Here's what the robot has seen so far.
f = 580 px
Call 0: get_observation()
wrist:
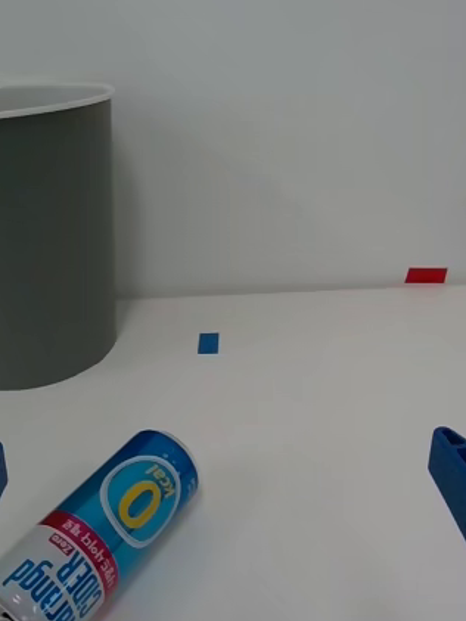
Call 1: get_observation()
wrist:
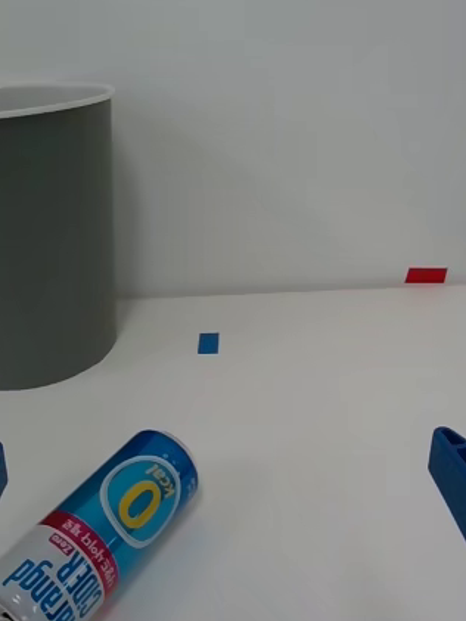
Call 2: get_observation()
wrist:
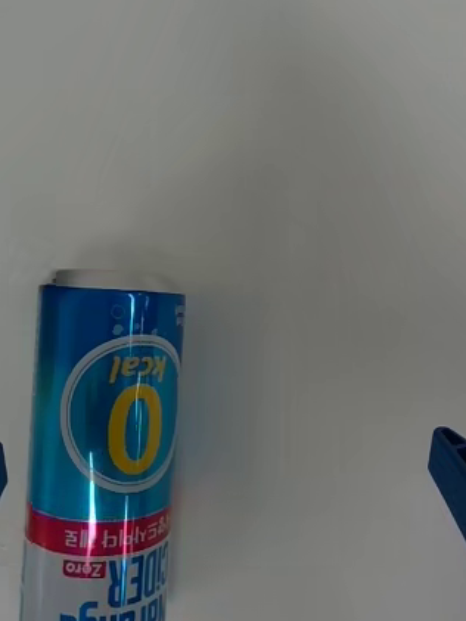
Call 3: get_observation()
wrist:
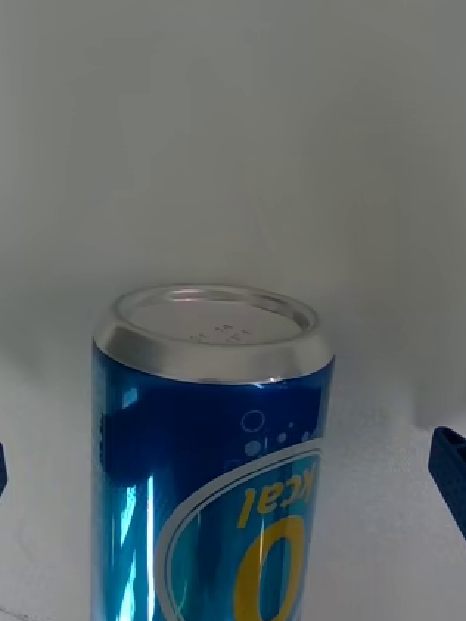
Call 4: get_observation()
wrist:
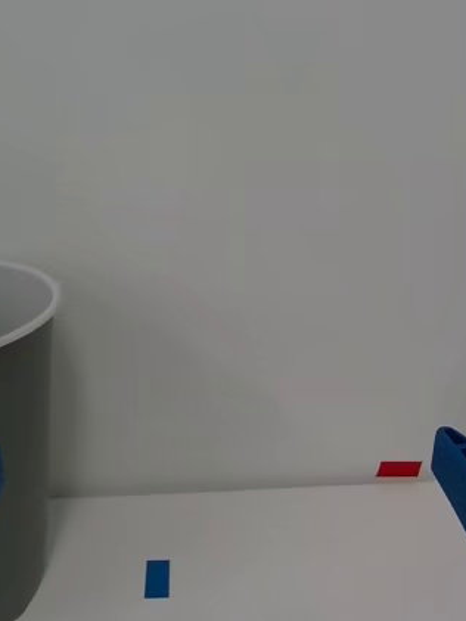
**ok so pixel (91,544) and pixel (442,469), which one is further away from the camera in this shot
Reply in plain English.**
That would be pixel (91,544).

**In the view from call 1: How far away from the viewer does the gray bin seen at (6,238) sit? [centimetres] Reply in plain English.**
Depth: 41.9 centimetres.

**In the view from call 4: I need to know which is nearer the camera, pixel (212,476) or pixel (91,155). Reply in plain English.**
pixel (91,155)

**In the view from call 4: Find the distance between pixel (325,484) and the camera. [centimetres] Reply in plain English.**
Looks like 59.3 centimetres.

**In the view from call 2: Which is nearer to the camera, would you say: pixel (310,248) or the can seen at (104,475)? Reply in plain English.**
It's the can seen at (104,475).

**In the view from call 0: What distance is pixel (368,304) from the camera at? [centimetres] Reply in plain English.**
Somewhere near 62.0 centimetres.

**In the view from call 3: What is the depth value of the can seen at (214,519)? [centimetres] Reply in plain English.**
It's 11.2 centimetres away.

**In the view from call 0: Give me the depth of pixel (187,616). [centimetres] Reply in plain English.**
30.8 centimetres, roughly.

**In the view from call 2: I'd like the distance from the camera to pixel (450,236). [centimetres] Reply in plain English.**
I'd say 21.1 centimetres.

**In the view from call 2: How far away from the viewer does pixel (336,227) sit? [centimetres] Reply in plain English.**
21.9 centimetres, roughly.

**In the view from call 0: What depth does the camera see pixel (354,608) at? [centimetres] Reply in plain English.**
That's 31.1 centimetres.

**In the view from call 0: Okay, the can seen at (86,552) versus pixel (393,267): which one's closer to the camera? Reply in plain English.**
The can seen at (86,552), it seems.

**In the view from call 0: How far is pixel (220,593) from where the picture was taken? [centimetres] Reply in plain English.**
About 32.0 centimetres from the camera.

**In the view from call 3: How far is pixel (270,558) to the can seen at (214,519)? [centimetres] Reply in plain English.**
The distance is about 1.7 centimetres.

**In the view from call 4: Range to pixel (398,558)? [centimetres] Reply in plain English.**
About 50.0 centimetres.

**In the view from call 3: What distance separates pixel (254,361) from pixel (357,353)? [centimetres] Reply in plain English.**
Somewhere around 5.2 centimetres.

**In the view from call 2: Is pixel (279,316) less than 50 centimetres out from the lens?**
Yes.

